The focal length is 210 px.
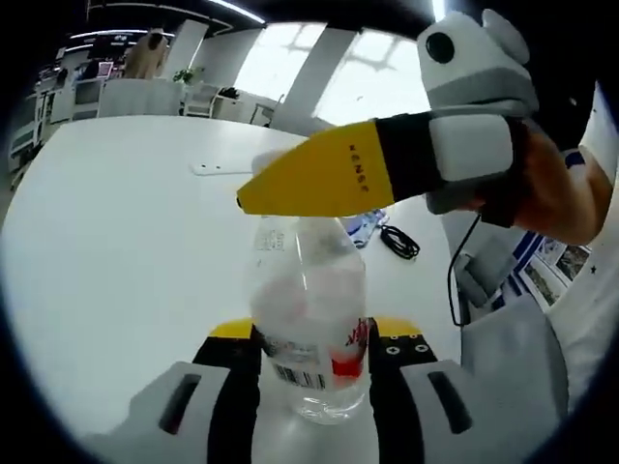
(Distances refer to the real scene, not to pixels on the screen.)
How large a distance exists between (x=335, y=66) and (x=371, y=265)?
3114mm

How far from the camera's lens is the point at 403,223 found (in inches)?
26.20

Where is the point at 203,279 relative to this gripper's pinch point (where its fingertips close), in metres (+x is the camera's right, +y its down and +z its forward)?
(-0.111, 0.000, 0.056)

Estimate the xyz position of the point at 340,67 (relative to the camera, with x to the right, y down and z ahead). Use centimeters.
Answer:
(37.4, -236.6, 224.9)

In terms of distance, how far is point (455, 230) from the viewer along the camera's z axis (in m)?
2.049

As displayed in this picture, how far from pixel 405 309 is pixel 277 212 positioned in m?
0.299

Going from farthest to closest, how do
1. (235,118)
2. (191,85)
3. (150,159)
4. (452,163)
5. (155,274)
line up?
(235,118), (191,85), (150,159), (155,274), (452,163)

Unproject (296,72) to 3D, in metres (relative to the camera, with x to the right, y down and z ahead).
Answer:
(-0.314, -2.627, 2.660)

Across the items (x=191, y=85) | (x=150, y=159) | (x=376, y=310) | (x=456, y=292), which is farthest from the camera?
(x=191, y=85)

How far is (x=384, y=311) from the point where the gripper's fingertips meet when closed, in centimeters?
18.0

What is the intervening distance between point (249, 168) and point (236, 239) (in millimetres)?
266

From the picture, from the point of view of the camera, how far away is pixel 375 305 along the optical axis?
263 millimetres

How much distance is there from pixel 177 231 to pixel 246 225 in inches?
4.02

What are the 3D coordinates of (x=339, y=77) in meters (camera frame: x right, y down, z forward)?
(0.358, -2.200, 2.333)

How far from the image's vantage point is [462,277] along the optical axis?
1.558m

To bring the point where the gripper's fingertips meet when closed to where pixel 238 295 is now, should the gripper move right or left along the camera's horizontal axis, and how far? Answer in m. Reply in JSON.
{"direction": "left", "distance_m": 0.074}

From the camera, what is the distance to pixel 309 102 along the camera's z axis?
2.632 m

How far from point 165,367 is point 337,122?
297.2 cm

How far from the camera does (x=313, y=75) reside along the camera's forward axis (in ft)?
8.088

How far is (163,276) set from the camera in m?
0.156

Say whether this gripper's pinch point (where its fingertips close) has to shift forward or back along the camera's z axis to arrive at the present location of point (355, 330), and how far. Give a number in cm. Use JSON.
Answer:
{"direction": "back", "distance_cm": 4.3}

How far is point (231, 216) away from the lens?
0.286 m

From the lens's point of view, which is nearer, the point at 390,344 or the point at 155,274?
the point at 390,344

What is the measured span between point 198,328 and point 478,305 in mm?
2242

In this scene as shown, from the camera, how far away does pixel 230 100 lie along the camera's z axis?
8.298 feet

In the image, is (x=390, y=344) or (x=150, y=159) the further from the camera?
(x=150, y=159)

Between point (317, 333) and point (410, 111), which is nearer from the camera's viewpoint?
point (317, 333)
